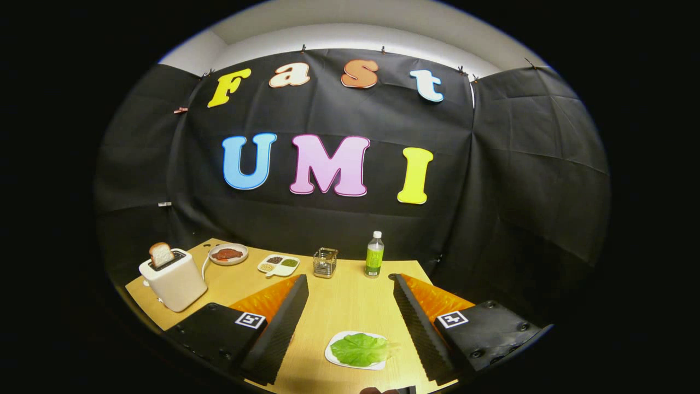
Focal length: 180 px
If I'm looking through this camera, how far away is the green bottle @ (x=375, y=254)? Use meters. 0.612 m.
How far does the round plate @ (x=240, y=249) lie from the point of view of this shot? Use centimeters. 73.4 cm.
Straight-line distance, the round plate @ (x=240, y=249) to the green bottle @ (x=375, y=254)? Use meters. 0.654 m.
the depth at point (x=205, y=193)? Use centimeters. 77.0 cm.
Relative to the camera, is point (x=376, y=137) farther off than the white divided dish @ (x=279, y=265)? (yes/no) Yes.
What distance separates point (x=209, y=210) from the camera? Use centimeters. 79.3 cm.
